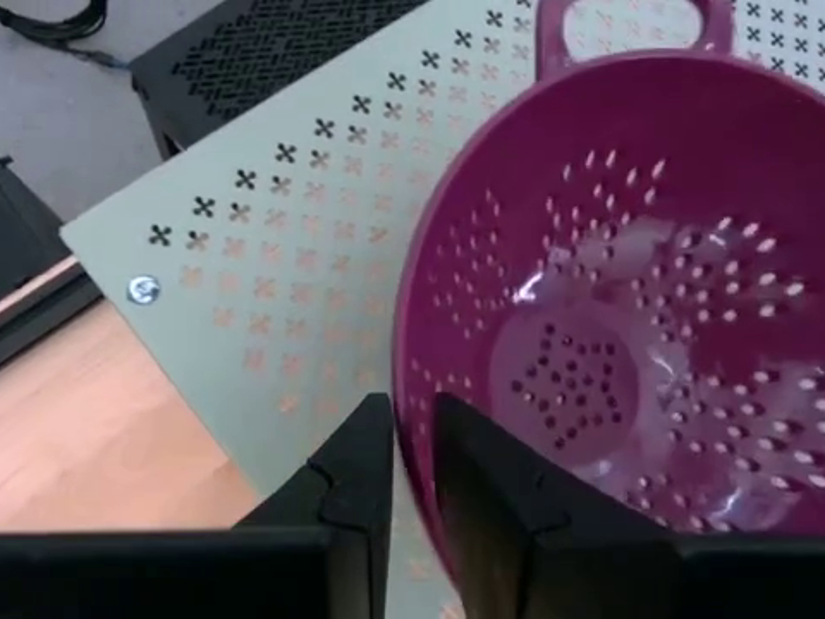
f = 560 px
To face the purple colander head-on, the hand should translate 7.5 cm to the right and 0.7 cm up.
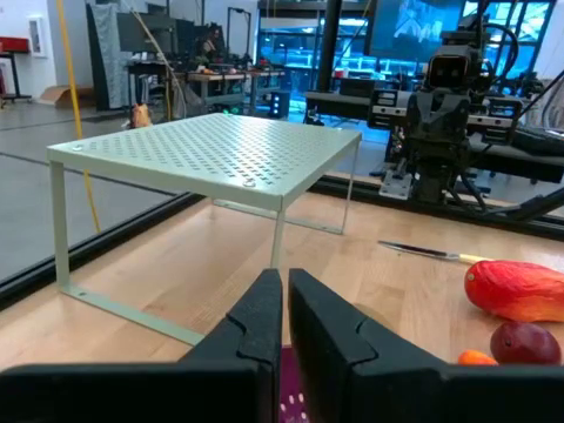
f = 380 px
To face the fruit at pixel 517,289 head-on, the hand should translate 25.7 cm to the right and 13.9 cm down.
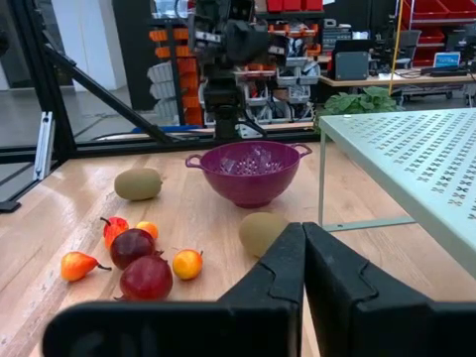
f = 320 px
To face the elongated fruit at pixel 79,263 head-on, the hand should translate 21.5 cm to the left and 14.9 cm down.
